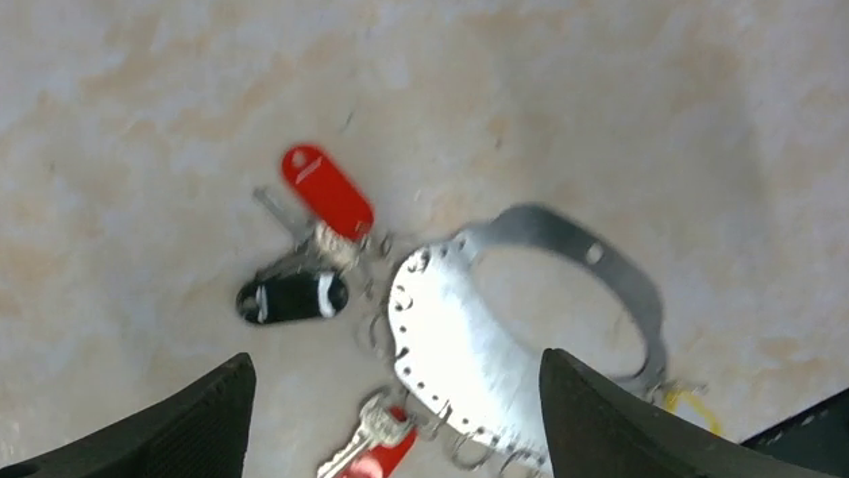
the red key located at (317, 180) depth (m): 0.256
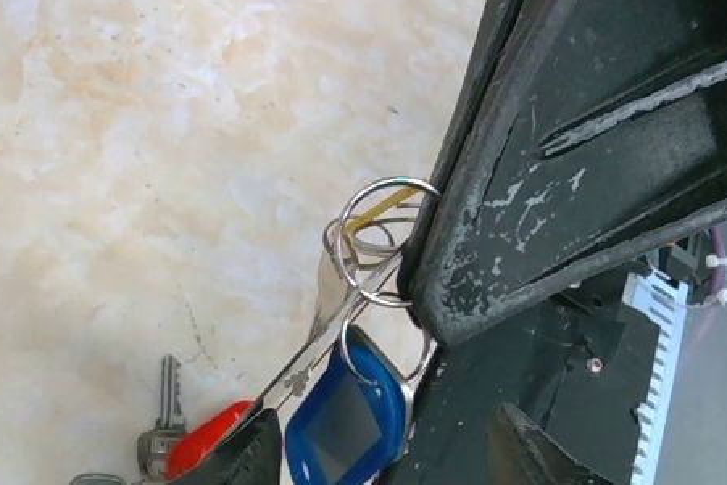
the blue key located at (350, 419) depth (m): 0.124
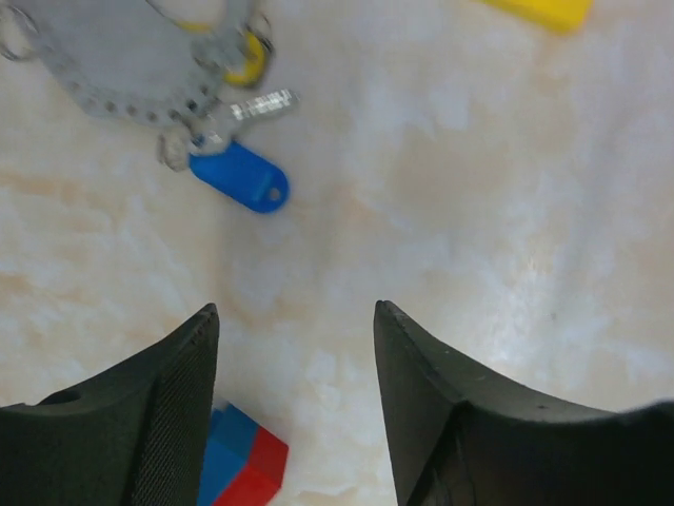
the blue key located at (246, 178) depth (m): 0.201
